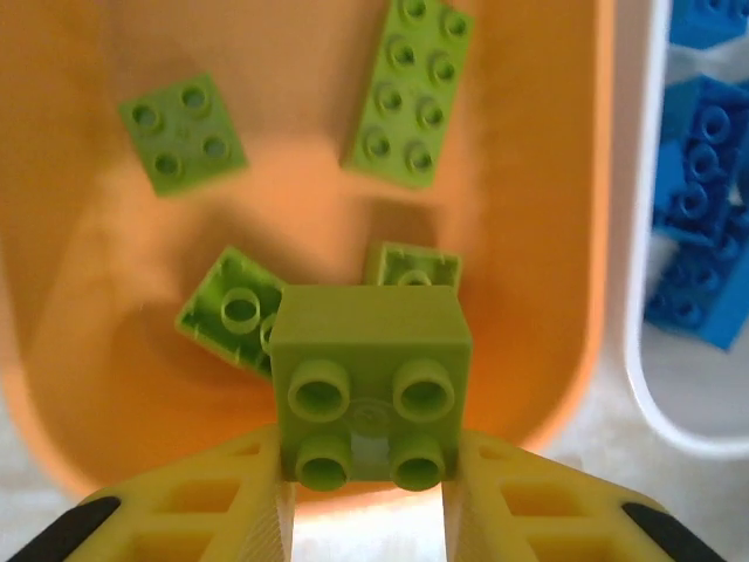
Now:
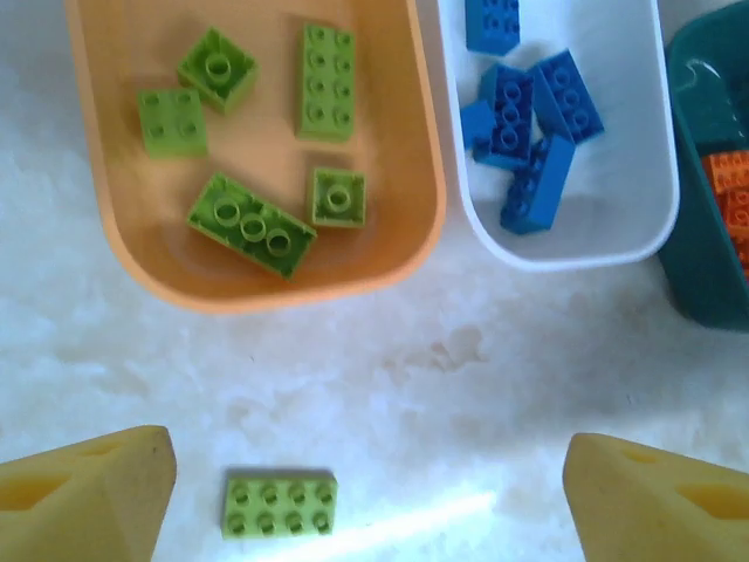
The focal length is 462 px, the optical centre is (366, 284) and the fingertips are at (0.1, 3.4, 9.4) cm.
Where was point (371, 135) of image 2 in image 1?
[477, 180]
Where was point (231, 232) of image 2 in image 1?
[244, 341]
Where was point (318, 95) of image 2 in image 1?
[389, 117]
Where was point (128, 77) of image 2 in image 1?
[94, 63]
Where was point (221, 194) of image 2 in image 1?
[234, 283]
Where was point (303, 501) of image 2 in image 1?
out of view
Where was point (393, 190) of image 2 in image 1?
[500, 273]
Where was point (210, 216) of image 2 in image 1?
[214, 315]
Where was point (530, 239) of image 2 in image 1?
[685, 354]
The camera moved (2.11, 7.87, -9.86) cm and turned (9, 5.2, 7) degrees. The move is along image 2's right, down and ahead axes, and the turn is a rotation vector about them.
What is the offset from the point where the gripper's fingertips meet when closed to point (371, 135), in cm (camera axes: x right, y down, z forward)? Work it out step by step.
Match in image 1: (477, 180)
Lens distortion: small
Without the rotation = (477, 180) rotated by (-9, -5.2, -7) degrees = (423, 246)
Disparity in y = 246 − 135 = 111 px
Pixels from centre = 246 − 284 = -38 px
Depth = (focal length × move down − pixels from centre × move ahead) ÷ disparity = (462 × 7.87 − (-38) × (-9.86)) ÷ 111 = (3635.94 − 374.68) ÷ 111 = 3261.26 ÷ 111 = 29.4 cm
Right of the camera = (x − centre x) × depth ÷ focal length = (371 − 366) × 29.4 ÷ 462 = 0.3 cm
Down from the camera = (y − centre y) × depth ÷ focal length = (135 − 284) × 29.4 ÷ 462 = -9.5 cm
From the fingertips = (right, down, depth) − fingertips = (0.3, -9.5, 29.4) − (0.1, 3.4, 9.4) = (0.2, -12.9, 20.0) cm
If I closed now, would that point be between the fingertips? no
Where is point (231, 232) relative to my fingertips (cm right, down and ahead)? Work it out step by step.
Match in image 1: (244, 341)
Lens distortion: small
Without the rotation = (244, 341) rotated by (-9, -5.2, -7) degrees = (206, 438)
Disparity in y = 438 − 232 = 206 px
Pixels from centre = 438 − 284 = 154 px
Depth = (focal length × move down − pixels from centre × move ahead) ÷ disparity = (462 × 7.87 − 154 × (-9.86)) ÷ 206 = (3635.94 − (-1518.44)) ÷ 206 = 5154.38 ÷ 206 = 25.0 cm
Right of the camera = (x − centre x) × depth ÷ focal length = (231 − 366) × 25.0 ÷ 462 = -7.3 cm
Down from the camera = (y − centre y) × depth ÷ focal length = (232 − 284) × 25.0 ÷ 462 = -2.8 cm
From the fingertips = (right, down, depth) − fingertips = (-7.3, -2.8, 25.0) − (0.1, 3.4, 9.4) = (-7.4, -6.2, 15.6) cm
If I closed now, would that point be between the fingertips? no
